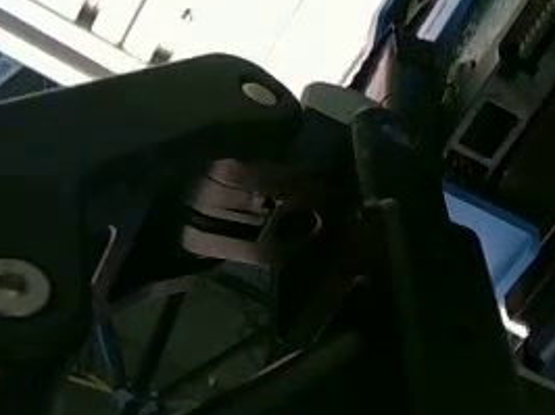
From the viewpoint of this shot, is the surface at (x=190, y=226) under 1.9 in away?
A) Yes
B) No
B

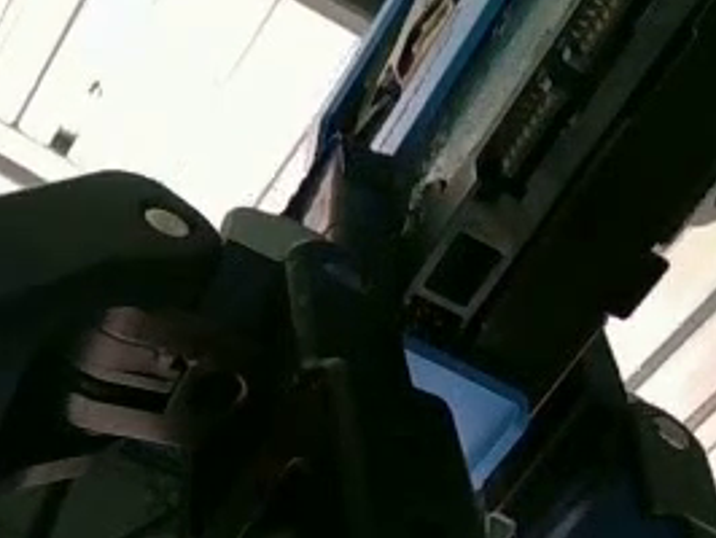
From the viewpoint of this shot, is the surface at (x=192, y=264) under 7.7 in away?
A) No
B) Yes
B

